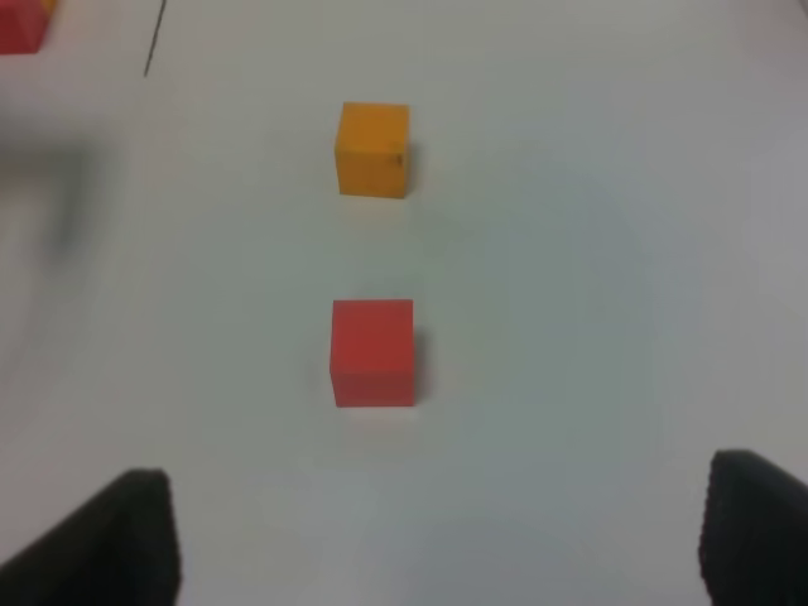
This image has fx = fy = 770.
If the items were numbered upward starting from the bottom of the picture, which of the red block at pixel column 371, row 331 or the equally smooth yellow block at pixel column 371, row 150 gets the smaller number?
The red block.
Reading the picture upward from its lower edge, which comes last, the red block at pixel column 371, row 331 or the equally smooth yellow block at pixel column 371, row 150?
The equally smooth yellow block.
